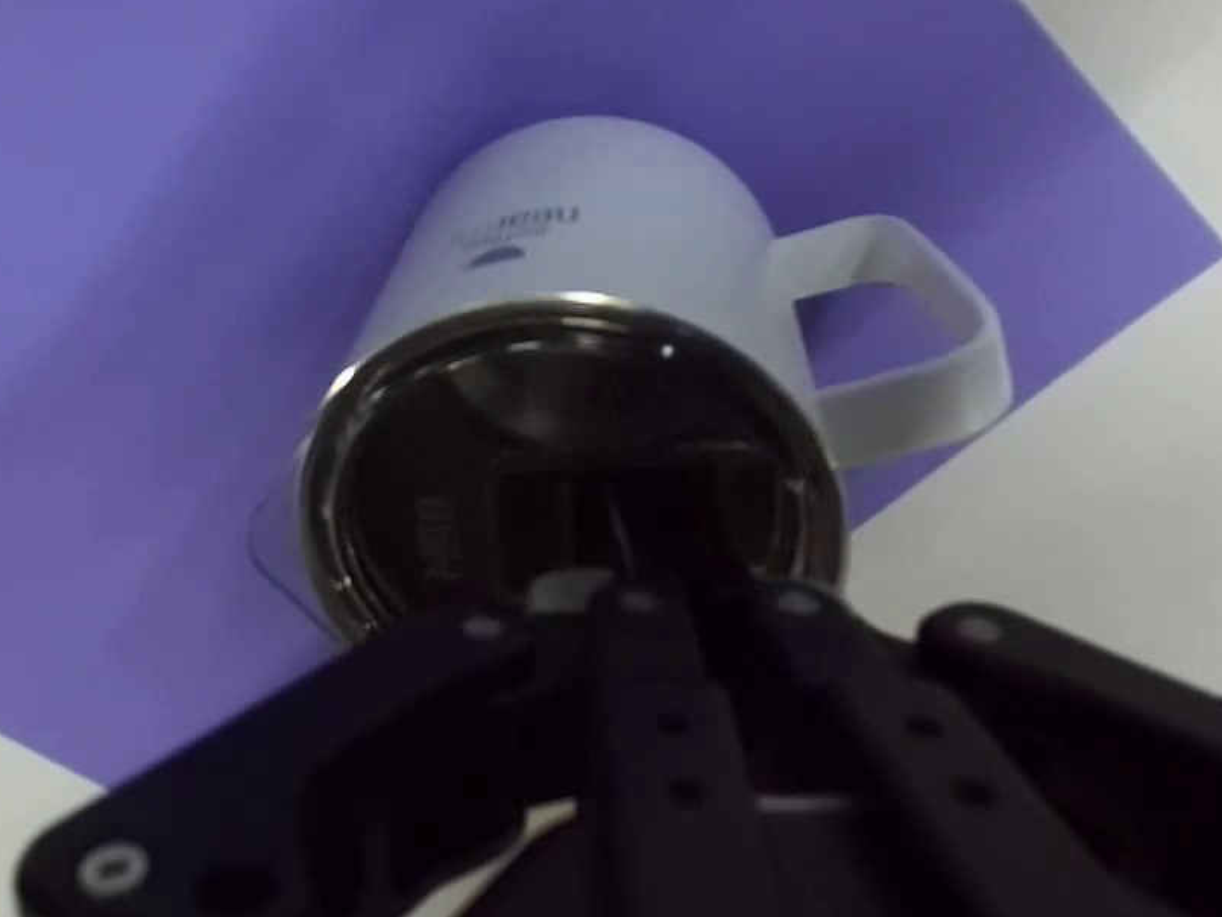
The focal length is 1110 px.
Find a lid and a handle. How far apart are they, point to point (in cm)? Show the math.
Lid: pixel (556, 434), depth ≈ 17.2 cm
Handle: pixel (928, 404), depth ≈ 19.2 cm
Difference across the image ≈ 6.6 cm
Depth difference = 19.2 - 17.2 = 2.0 cm
Straight-line distance = √(difference across the image² + depth difference²) = √(6.6² + 2.0²) = 6.9 cm
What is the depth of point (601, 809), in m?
0.09
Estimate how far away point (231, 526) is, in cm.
30.4
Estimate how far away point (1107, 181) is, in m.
0.25
